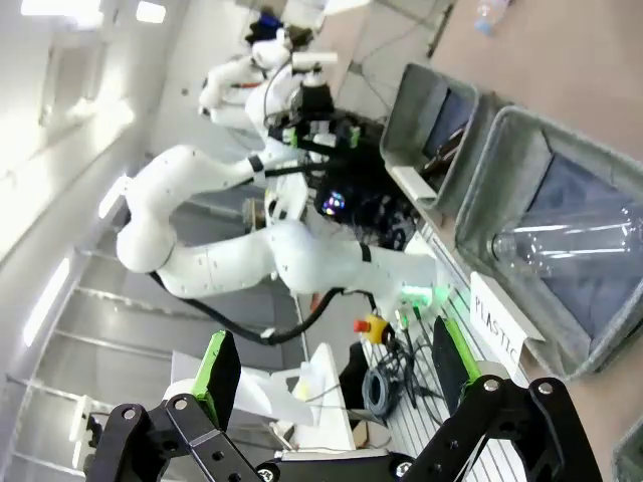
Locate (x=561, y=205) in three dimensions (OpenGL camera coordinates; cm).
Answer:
(31.9, 5.9, -41.7)

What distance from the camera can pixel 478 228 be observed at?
0.504 metres

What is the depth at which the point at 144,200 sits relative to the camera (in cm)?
69.3

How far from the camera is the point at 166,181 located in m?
0.710

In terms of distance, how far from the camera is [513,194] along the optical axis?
0.478 meters

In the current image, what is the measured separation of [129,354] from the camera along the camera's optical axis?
3080 millimetres

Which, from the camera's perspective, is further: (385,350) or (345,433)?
(385,350)

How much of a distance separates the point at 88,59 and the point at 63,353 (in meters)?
2.831

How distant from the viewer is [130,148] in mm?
4395

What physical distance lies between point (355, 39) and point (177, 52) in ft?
13.946

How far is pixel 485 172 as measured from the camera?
0.459 metres

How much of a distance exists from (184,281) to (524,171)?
0.681 meters

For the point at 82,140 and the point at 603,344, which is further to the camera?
the point at 82,140

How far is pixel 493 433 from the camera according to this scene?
9.4cm

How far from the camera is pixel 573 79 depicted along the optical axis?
16.11 inches

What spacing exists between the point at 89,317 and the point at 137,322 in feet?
1.699

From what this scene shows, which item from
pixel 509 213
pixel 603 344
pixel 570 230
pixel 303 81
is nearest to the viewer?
pixel 603 344

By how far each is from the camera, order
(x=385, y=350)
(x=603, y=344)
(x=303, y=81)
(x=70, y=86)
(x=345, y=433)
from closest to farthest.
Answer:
1. (x=603, y=344)
2. (x=303, y=81)
3. (x=345, y=433)
4. (x=385, y=350)
5. (x=70, y=86)

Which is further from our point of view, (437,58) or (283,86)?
(437,58)

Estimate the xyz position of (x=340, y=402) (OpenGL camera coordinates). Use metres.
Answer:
(0.051, -0.429, -0.971)

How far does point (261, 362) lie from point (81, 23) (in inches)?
149.38

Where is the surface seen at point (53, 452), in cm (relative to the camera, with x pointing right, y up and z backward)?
(-220.1, -166.8, -208.6)

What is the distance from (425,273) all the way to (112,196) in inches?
174.29
